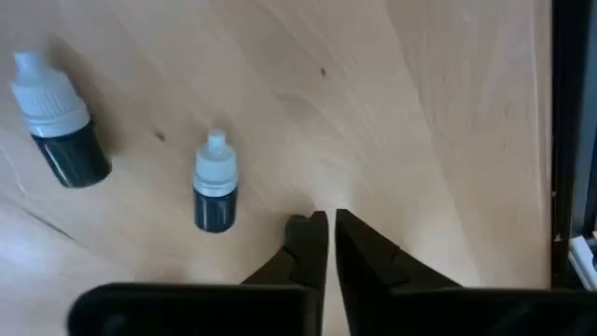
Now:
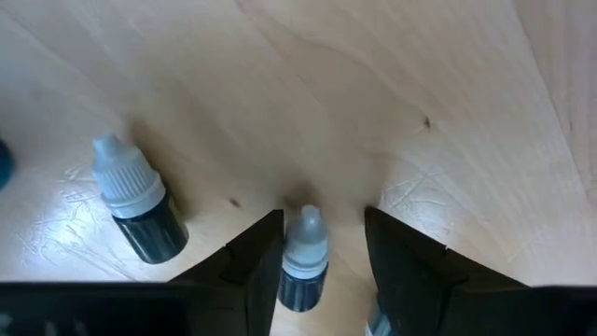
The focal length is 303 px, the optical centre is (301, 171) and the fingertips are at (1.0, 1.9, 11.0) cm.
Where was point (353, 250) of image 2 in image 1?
[264, 184]
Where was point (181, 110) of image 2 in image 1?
[112, 40]
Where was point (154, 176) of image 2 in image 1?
[78, 102]
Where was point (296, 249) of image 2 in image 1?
[203, 167]
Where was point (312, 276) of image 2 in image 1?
[220, 195]
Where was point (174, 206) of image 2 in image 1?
[100, 135]
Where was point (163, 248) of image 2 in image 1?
[83, 174]
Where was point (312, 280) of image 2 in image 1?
[221, 199]
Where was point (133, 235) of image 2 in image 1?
[54, 157]
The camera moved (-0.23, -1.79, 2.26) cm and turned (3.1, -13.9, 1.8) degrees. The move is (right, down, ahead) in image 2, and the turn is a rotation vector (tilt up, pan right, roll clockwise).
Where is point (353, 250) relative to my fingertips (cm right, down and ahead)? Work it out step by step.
Same point in image 1: (264, 184)
Lens distortion: small
Without the rotation = (264, 184) rotated by (-3.1, 13.9, -1.8) degrees = (339, 201)
Disparity in y = 201 - 250 = -49 px
Pixels from centre = 201 - 171 = 30 px
Depth = (focal length × move down - pixels from centre × move ahead) / disparity = (303 × (-1.79) - 30 × 2.26) / (-49) = (-542.37 - 67.8) / (-49) = -610.17 / (-49) = 12.5 cm
Right of the camera = (x - centre x) × depth / focal length = (353 - 301) × 12.5 / 303 = 2.1 cm
Down from the camera = (y - centre y) × depth / focal length = (250 - 171) × 12.5 / 303 = 3.3 cm
Offset = (right, down, depth) - fingertips = (2.1, 3.3, 12.5) - (1.0, 1.9, 11.0) = (1.1, 1.4, 1.5) cm
Between the fingers? maybe
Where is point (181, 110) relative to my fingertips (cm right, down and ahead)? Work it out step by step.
Same point in image 1: (112, 40)
Lens distortion: small
Without the rotation = (112, 40) rotated by (-3.1, 13.9, -1.8) degrees = (202, 76)
Disparity in y = 76 - 110 = -34 px
Pixels from centre = 76 - 171 = -95 px
Depth = (focal length × move down - pixels from centre × move ahead) / disparity = (303 × (-1.79) - (-95) × 2.26) / (-34) = (-542.37 - (-214.7)) / (-34) = -327.67 / (-34) = 9.6 cm
Right of the camera = (x - centre x) × depth / focal length = (181 - 301) × 9.6 / 303 = -3.8 cm
Down from the camera = (y - centre y) × depth / focal length = (110 - 171) × 9.6 / 303 = -1.9 cm
Offset = (right, down, depth) - fingertips = (-3.8, -1.9, 9.6) - (1.0, 1.9, 11.0) = (-4.8, -3.8, -1.4) cm
Between the fingers? no
